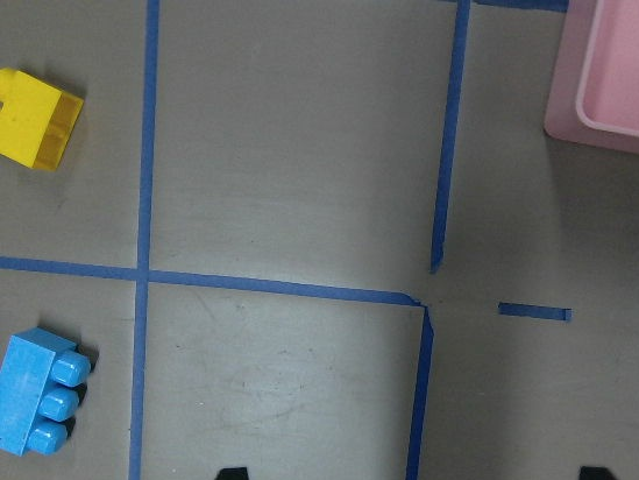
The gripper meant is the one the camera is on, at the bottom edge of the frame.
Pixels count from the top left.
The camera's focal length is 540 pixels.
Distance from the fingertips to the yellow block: 0.405m.
